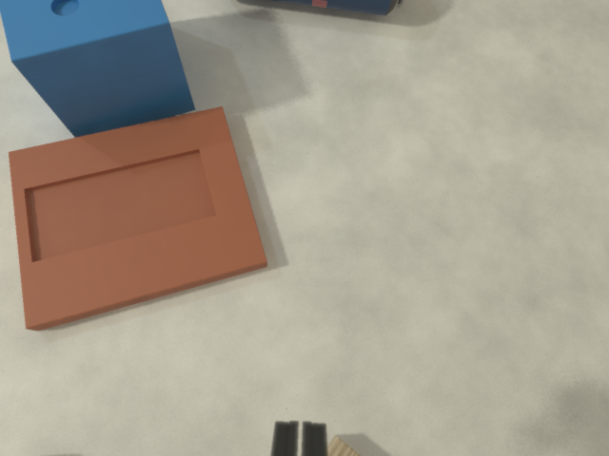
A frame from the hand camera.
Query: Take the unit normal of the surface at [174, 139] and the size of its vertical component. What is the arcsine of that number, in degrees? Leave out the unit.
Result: 90
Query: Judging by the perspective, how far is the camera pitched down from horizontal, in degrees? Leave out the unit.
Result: 70
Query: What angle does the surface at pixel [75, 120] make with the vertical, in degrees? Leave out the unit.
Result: 0
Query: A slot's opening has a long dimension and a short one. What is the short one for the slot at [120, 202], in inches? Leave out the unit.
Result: 1.9
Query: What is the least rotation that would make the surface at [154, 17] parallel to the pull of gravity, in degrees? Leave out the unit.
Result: 90
